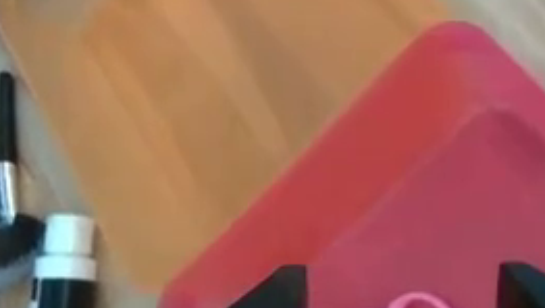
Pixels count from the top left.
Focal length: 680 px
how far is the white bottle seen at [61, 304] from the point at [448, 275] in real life ~217 mm
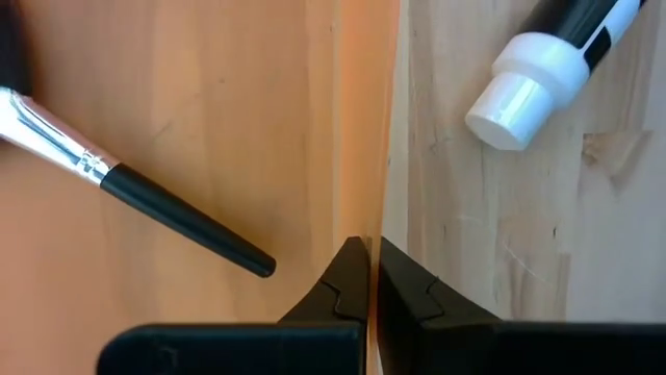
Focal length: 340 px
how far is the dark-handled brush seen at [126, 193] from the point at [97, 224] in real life ~27 mm
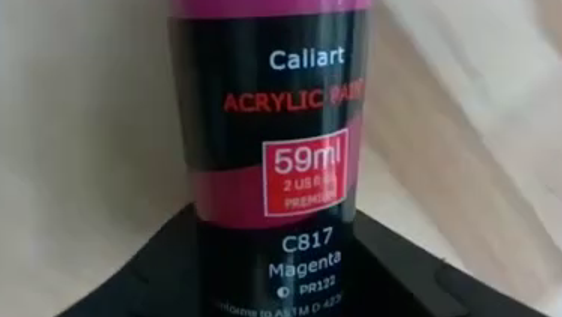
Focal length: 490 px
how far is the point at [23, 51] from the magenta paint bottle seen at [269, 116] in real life ~56 mm
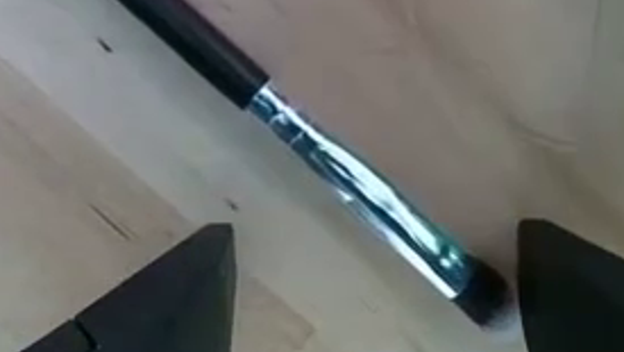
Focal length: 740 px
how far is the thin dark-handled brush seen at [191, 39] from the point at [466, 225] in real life ~47 mm
